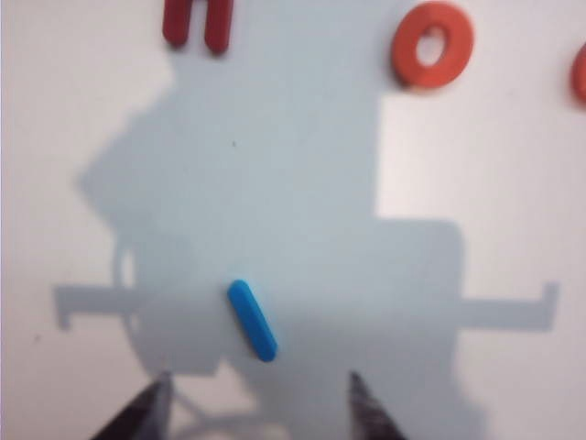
### Estimate how far from the lens pixel (303, 99) is. Give it in centimetres.
13.8

### Can you tell how far pixel (375, 117) is from the camera? Give it in centimetres.
13.8

### Please give distance of pixel (120, 399) from pixel (303, 99). Give it in centimetres.
13.8

### At what distance from the camera does pixel (327, 163) appear? Give it in centimetres.
14.2

### What's the camera depth reading for pixel (120, 399)? Give it in centimetres.
16.9

### Which is closest to the camera between pixel (408, 129) and pixel (397, 401)?
pixel (408, 129)

